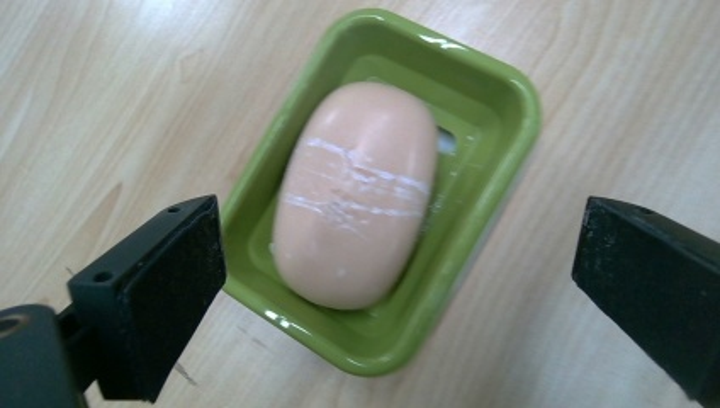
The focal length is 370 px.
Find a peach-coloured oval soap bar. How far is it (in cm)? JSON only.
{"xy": [360, 167], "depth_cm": 13.9}
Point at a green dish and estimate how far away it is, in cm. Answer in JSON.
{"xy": [376, 46], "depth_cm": 16.3}
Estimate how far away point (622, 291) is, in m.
0.08
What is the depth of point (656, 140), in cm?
16.1
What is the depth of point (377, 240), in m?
0.14
